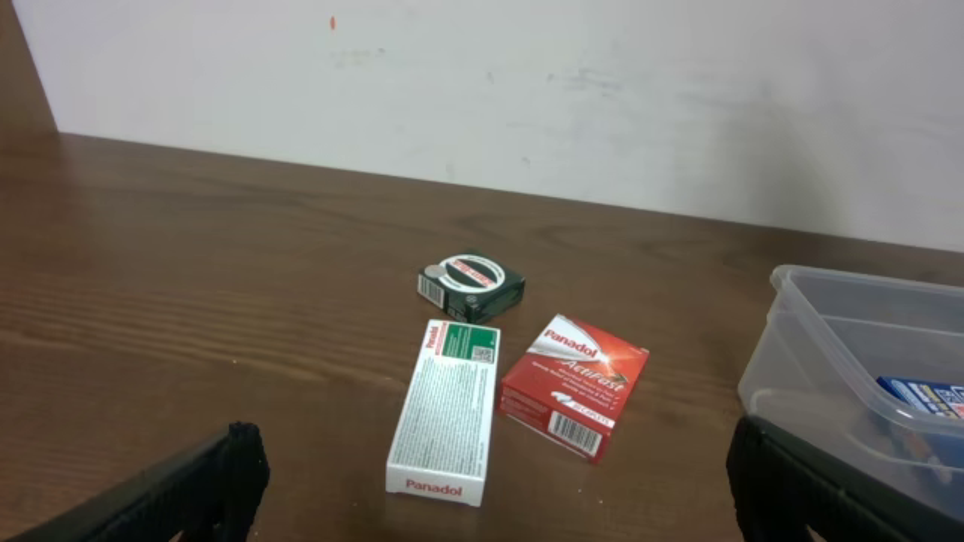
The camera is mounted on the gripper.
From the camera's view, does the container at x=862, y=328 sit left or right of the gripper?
Right.
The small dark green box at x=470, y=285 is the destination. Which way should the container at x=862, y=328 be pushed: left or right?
Left.
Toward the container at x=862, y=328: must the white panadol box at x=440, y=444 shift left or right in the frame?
Right.
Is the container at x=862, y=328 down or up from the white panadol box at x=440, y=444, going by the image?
Up.
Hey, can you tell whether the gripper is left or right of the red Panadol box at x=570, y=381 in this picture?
Left.
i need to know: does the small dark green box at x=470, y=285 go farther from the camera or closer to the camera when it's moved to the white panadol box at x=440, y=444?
Closer.
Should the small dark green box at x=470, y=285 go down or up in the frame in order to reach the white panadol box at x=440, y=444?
Down.
